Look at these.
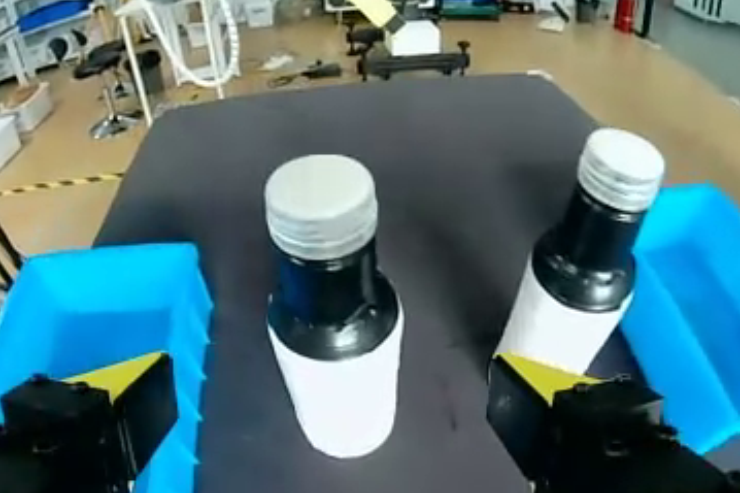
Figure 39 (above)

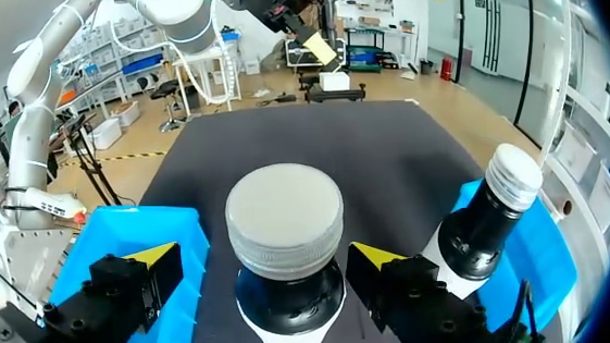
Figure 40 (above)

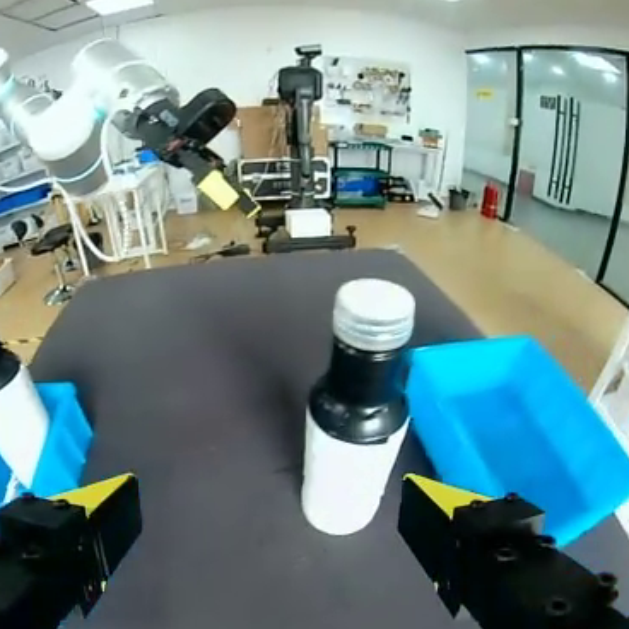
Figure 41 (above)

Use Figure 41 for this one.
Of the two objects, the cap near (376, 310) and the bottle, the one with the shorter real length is the cap.
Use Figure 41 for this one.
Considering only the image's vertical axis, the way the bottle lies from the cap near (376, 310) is down.
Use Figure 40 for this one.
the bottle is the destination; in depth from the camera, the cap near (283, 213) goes farther
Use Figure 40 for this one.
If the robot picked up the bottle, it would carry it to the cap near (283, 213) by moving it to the left in the frame.
